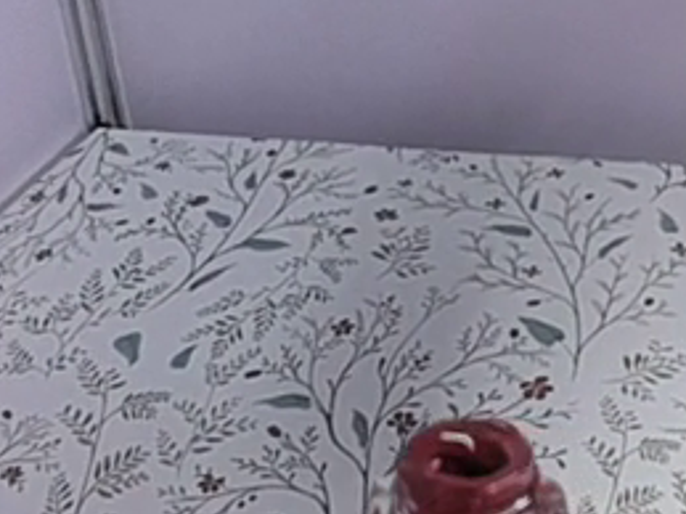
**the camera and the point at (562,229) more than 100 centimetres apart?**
no

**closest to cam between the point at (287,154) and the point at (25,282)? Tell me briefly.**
The point at (25,282) is nearer.

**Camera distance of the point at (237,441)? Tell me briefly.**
The depth is 47.8 centimetres.

